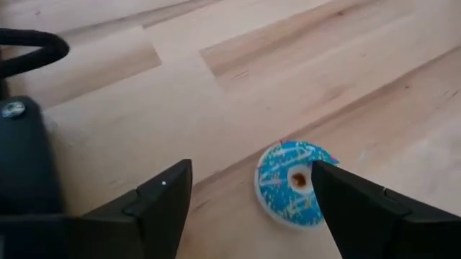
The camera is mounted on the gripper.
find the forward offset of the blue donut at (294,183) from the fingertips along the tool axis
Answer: 1.4 centimetres.
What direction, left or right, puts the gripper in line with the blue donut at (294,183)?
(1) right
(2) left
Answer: 1
